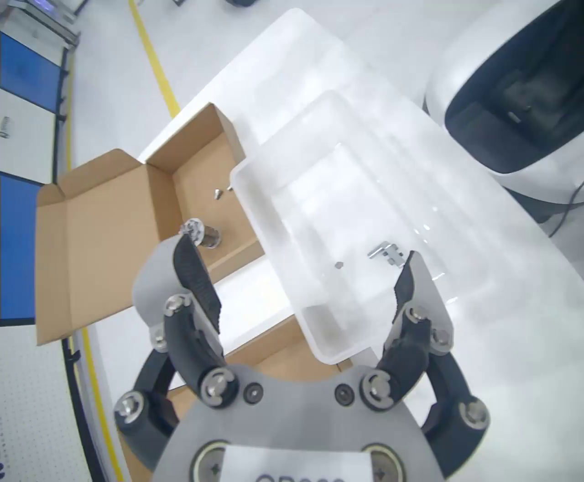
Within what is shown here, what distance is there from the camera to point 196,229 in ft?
1.251

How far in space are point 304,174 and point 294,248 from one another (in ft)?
0.426

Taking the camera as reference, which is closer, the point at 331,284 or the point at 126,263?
the point at 331,284

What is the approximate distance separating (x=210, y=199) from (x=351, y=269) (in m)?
0.315

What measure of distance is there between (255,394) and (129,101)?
2.299 m

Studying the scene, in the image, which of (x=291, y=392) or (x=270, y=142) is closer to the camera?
(x=291, y=392)

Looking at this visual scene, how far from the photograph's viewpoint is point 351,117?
0.361 metres

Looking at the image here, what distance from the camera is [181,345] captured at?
7.4 centimetres

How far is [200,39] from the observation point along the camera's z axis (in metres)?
1.386

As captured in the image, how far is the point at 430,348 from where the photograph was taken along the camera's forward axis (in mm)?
79

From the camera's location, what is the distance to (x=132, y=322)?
1.317 meters

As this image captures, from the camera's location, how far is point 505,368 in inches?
9.25

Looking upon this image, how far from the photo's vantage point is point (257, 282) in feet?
1.263

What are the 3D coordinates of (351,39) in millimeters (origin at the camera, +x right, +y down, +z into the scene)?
(290, -932, 952)

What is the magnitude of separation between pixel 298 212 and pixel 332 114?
0.183 metres

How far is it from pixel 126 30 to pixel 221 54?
1519 millimetres

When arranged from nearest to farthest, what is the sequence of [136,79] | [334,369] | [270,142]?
[334,369]
[270,142]
[136,79]

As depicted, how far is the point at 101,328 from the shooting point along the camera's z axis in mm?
1450

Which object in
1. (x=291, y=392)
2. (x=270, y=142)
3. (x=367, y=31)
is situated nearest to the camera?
(x=291, y=392)

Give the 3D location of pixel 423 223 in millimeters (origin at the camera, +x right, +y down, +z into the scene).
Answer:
(186, -25, 296)

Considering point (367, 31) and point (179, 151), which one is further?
point (367, 31)

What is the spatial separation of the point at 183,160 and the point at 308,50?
353 mm

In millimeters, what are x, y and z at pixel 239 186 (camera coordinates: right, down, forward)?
(-79, -90, 354)
